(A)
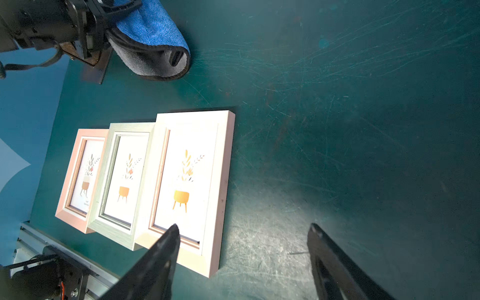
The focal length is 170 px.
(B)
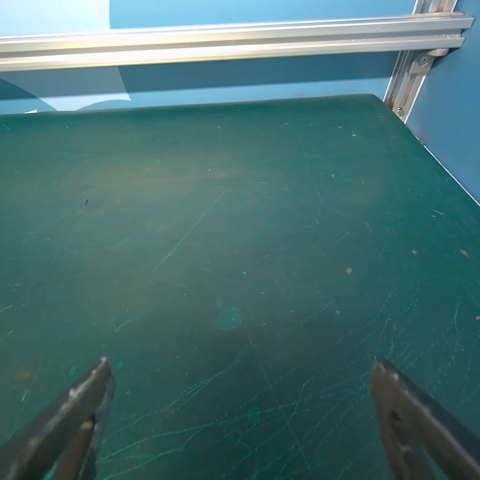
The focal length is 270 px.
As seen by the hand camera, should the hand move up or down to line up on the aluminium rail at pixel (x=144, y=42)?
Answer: Up.
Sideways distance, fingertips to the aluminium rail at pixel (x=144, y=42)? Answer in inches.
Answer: 4.7 in to the left.
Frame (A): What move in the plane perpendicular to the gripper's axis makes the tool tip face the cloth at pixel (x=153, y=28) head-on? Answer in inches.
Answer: 5.3 in to the left, 4.8 in up.
